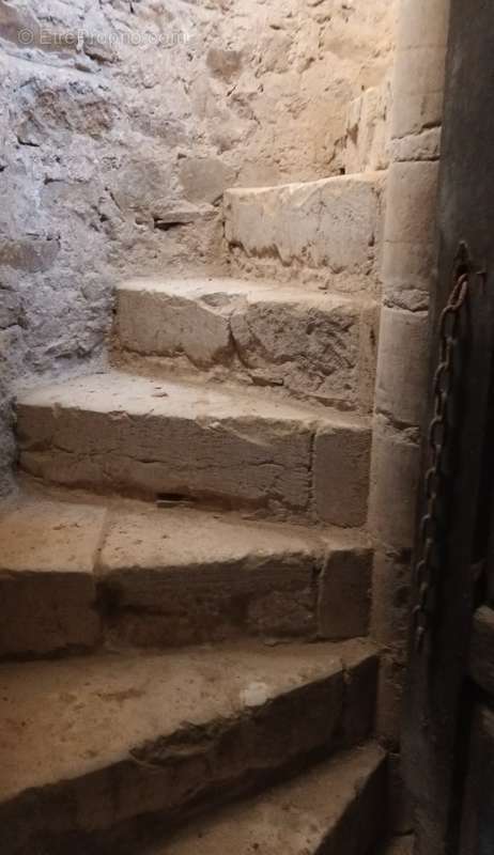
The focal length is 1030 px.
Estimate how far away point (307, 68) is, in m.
2.380
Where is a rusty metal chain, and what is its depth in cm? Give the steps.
Location: (435, 459)
Edge pixels: (419, 651), (458, 276)
Span in pixels = sqrt((458 - 419)**2 + (651 - 276)**2) = 377 px
Actual span ~ 56.9 cm
Distance from the camera = focal length * actual span / span in pixels = 1030 * 56.9 / 377 = 155.5 cm
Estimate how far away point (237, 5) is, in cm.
235.6
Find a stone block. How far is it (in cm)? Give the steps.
Location: (197, 446)
Edge pixels: (17, 420), (367, 468)
Span in pixels = sqrt((367 - 17)**2 + (468 - 420)**2) = 353 px
Actual span ~ 65.0 cm
Distance from the camera = focal length * actual span / span in pixels = 1030 * 65.0 / 353 = 189.7 cm
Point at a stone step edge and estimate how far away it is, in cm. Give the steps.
Location: (250, 340)
Edge pixels: (116, 314), (374, 357)
Span in pixels = sqrt((374 - 116)**2 + (357 - 314)**2) = 262 px
Actual span ~ 51.2 cm
Distance from the camera = focal length * actual span / span in pixels = 1030 * 51.2 / 262 = 201.3 cm
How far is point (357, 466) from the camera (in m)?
1.794
